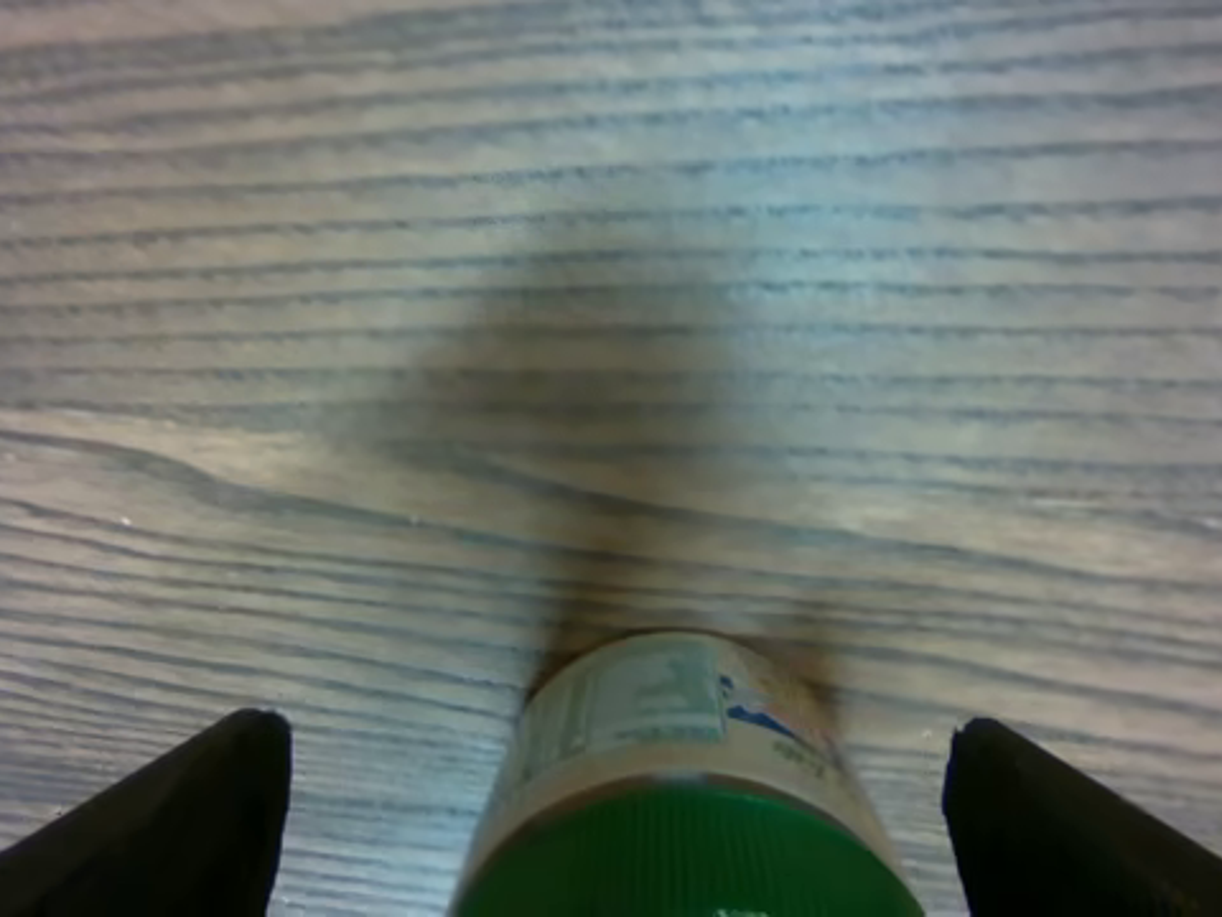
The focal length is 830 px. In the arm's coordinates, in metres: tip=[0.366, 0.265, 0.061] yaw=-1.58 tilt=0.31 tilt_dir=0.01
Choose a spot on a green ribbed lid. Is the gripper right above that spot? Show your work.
Green ribbed lid: pixel (678, 849)
Where the gripper would land: (627, 596)
Offset right in the image ≈ 0.006 m
Offset up in the image ≈ -0.009 m
Image right, in the arm's axes = (cos(yaw), sin(yaw)) = (cos(-1.58), sin(-1.58)) = (-0.009, -1.000)
Image up, in the arm's axes = (-sin(yaw), cos(yaw)) = (1.000, -0.009)
Move = offset right × image right + offset up × image up = 0.006 × (-0.009, -1.000) + (-0.009) × (1.000, -0.009) = (-0.009, -0.006) m
Goal = tip + move = (0.366, 0.265) + (-0.009, -0.006) = (0.357, 0.259) m
Distance to move = √((-0.009)² + (-0.006)²) = 0.011 m
Lined up (within 0.02 m)? 0.011 < 0.02, so yes
